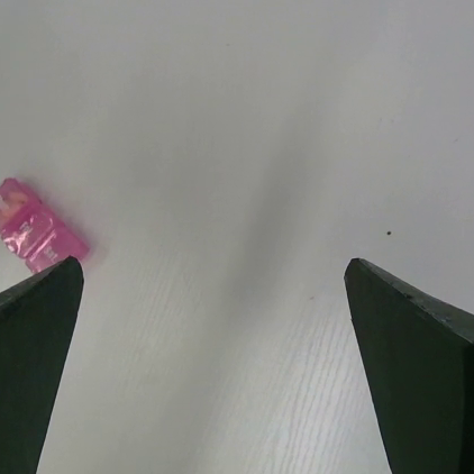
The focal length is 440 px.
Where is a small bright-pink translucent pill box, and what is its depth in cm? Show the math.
Pixel: (33, 229)
Edges: (14, 251), (53, 209)
Apparent size = √((53 - 14)² + (251 - 209)²) = 57 px
Physical size ≈ 4.2 cm
Depth = focal length · physical size / apparent size = 440 · 4.2 / 57 = 32.4 cm
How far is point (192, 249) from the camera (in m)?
0.343
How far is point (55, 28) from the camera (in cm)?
38.0
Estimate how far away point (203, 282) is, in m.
0.338
